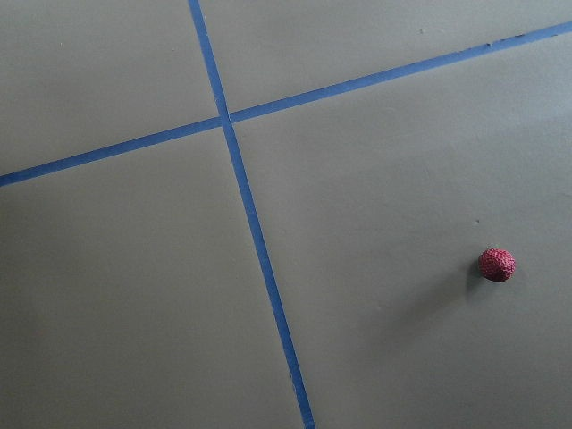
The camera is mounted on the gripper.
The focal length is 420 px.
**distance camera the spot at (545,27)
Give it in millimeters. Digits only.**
401

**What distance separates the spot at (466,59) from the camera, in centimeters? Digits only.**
40.0

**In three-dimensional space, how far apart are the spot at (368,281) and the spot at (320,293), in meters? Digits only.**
0.047

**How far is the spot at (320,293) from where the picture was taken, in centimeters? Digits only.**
39.3

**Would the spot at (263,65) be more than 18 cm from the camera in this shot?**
yes

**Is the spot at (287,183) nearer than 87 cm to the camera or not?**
yes

